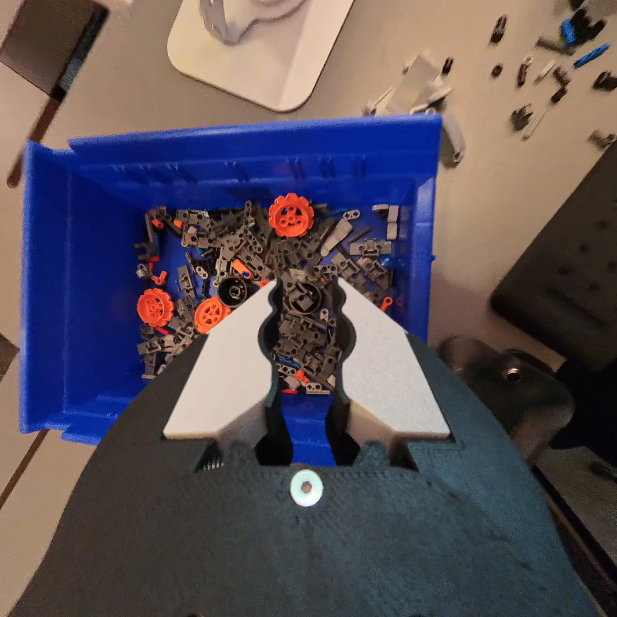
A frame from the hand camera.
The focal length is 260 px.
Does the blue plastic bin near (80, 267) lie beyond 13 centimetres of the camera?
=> yep
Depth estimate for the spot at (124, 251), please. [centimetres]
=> approx. 25.7 centimetres
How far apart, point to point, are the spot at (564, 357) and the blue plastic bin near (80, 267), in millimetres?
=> approx. 417 millimetres
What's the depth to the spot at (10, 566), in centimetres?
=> approx. 31.6 centimetres
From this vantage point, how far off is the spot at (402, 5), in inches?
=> approx. 9.4 inches
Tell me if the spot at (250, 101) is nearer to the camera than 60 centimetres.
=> yep
